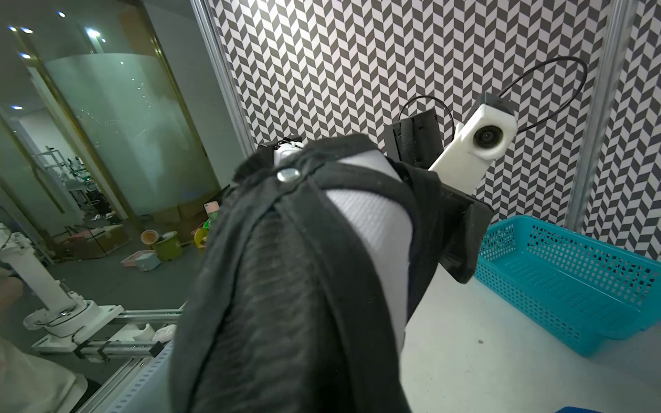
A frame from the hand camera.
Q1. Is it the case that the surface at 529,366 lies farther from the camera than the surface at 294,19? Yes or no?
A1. No

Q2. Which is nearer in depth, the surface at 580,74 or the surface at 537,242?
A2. The surface at 580,74

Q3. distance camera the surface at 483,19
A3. 21.3 in

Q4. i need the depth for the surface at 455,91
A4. 24.1 in

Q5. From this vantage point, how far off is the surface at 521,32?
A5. 21.3 in

